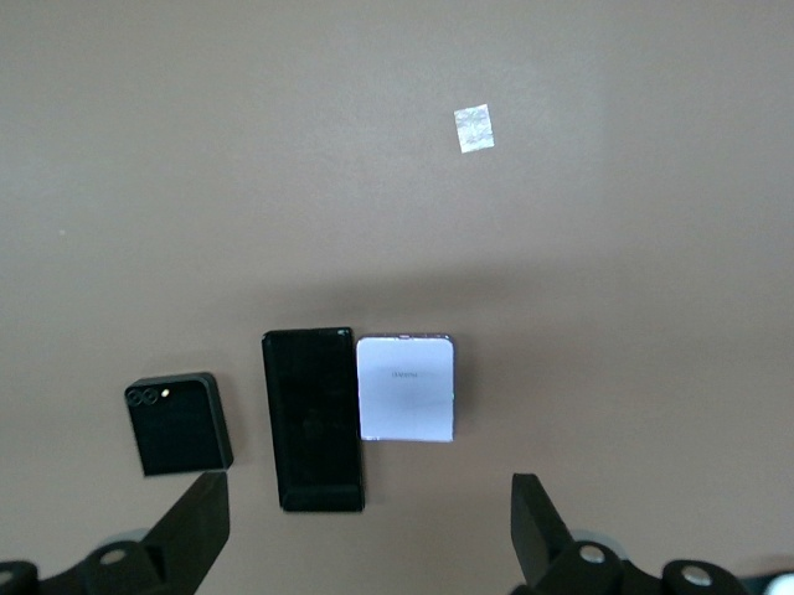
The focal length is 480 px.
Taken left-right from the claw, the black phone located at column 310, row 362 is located 6.1 centimeters left.
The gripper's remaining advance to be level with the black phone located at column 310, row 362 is 21.4 centimeters.
